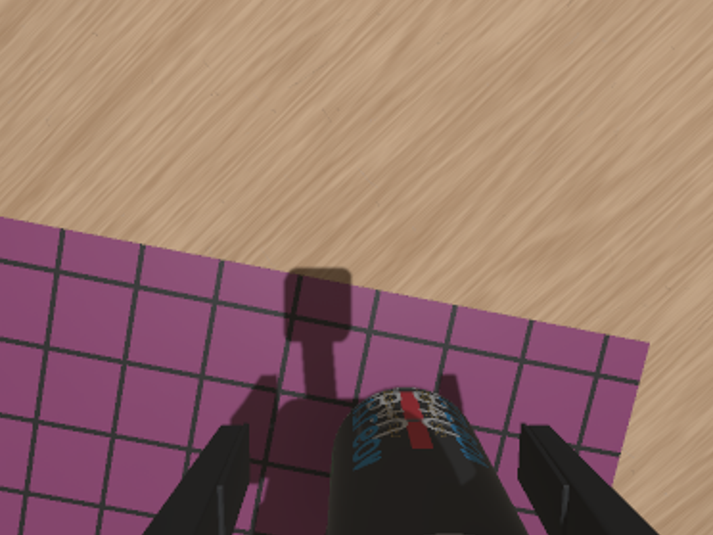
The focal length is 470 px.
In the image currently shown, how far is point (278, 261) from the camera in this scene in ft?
0.76

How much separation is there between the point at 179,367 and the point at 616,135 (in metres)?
0.24

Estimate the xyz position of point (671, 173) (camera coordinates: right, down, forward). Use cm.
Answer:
(15.3, -4.6, 22.8)

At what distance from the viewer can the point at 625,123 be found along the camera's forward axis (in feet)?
0.73

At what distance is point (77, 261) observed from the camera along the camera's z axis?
0.23 metres

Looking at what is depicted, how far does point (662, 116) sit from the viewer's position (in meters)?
0.22

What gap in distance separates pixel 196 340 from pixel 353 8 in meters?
0.18

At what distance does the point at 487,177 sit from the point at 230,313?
0.468 ft

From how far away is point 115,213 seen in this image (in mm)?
226

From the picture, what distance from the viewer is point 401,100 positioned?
0.22m

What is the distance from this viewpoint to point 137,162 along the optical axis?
222 mm

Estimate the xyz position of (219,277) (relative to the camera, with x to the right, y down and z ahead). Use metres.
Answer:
(-0.068, 0.004, 0.232)

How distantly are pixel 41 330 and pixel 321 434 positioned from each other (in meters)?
0.15

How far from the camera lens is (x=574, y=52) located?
21.8cm
